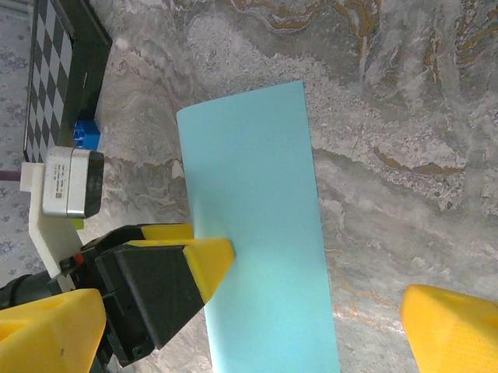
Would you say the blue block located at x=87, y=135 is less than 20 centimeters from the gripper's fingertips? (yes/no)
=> No.
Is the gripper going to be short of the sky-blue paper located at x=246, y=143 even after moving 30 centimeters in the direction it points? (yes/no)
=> No.
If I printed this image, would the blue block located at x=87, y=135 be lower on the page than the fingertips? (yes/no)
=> No.
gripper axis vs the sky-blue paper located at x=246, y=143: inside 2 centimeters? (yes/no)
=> Yes.
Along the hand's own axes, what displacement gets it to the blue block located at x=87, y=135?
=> Left by 22.1 centimeters / down by 4.0 centimeters / forward by 33.3 centimeters.
